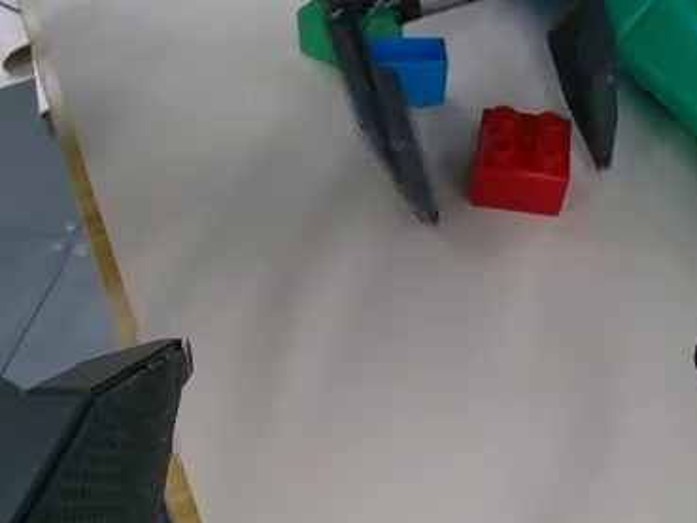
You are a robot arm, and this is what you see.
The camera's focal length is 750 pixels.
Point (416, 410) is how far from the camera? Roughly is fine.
21 centimeters.
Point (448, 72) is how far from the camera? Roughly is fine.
28 centimeters.
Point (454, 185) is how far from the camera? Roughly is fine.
27 centimeters.
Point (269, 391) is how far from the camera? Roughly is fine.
22 centimeters.
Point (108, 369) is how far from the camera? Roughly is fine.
8 centimeters.
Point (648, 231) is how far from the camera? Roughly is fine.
25 centimeters.
